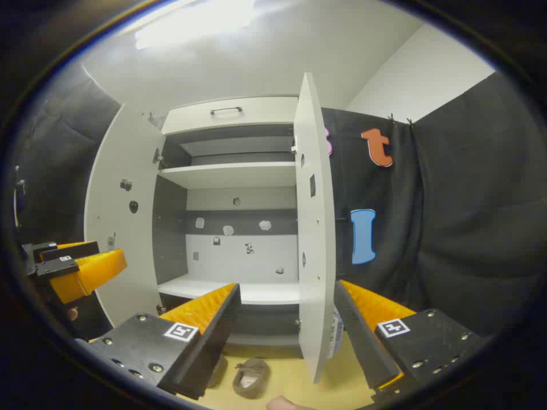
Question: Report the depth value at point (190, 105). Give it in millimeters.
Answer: 560 millimeters

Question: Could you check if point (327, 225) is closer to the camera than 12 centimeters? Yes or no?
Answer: No

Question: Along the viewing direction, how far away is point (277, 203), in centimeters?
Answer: 77.6 centimeters

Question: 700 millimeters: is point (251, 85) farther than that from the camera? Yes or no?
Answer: Yes

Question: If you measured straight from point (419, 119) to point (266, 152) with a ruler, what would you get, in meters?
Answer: 1.185 meters

